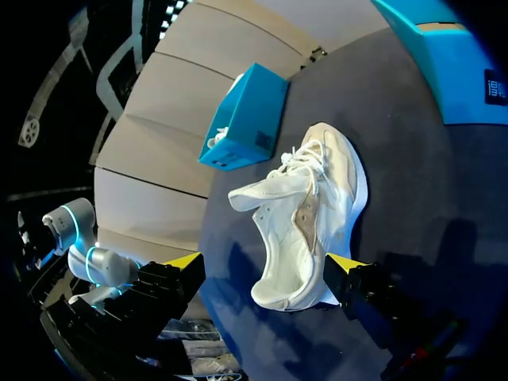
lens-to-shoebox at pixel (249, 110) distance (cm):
40
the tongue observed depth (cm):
16
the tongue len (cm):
9
